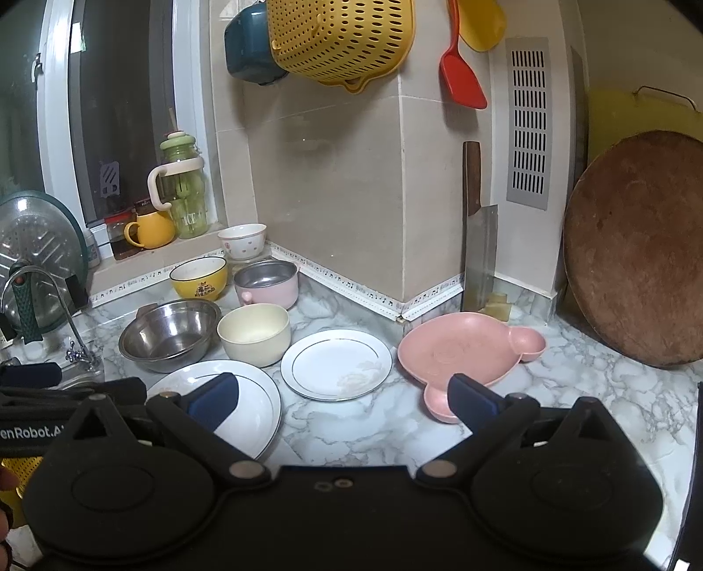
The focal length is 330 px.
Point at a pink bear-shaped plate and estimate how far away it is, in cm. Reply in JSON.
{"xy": [465, 346], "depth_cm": 48.3}
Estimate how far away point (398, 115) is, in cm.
35.0
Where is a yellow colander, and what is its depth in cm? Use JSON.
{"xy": [343, 39], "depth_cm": 27.0}
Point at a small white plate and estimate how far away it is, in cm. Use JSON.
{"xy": [335, 364], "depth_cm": 47.0}
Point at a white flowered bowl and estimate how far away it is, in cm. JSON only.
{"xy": [243, 242], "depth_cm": 66.1}
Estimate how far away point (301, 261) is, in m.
0.671
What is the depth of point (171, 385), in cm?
41.3
